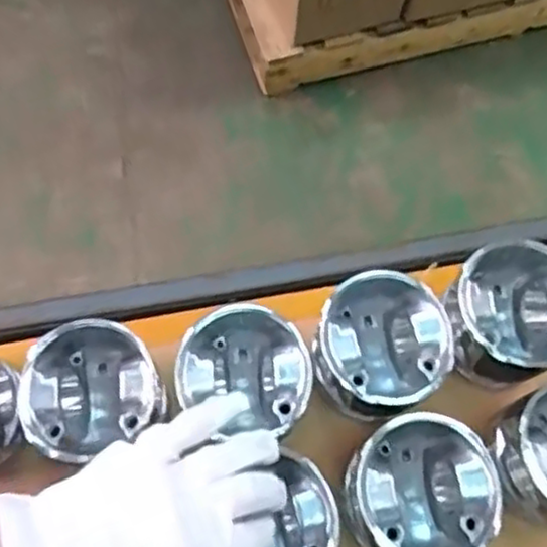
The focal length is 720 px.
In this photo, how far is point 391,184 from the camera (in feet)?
4.293

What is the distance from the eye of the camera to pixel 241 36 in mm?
1495

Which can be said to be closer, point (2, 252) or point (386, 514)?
point (386, 514)

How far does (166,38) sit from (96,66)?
6.43 inches

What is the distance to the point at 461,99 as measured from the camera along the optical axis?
1427 mm

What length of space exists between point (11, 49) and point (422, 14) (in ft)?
2.775

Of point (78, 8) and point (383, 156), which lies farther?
point (78, 8)

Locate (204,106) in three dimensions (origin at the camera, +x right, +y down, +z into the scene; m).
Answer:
(-0.143, -0.348, 1.485)

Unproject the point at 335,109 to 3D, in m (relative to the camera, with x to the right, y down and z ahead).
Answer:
(0.128, -0.335, 1.459)

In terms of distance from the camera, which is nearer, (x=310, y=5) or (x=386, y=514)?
(x=386, y=514)

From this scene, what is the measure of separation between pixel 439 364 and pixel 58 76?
1155mm

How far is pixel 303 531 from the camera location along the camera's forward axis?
18.75 inches

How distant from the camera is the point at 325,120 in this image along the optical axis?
1.445 metres

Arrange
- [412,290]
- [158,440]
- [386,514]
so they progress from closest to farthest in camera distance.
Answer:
[158,440]
[386,514]
[412,290]

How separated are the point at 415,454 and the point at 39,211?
1047 millimetres

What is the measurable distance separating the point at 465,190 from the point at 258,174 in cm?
42.1

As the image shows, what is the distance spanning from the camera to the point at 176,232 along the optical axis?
1394 millimetres

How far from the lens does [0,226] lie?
55.18 inches

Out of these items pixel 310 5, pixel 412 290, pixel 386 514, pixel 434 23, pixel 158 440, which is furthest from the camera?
pixel 434 23

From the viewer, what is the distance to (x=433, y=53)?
4.773 feet

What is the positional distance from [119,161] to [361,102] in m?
0.495

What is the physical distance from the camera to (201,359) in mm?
513

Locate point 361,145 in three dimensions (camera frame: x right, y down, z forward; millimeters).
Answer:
(170, -249, 1395)
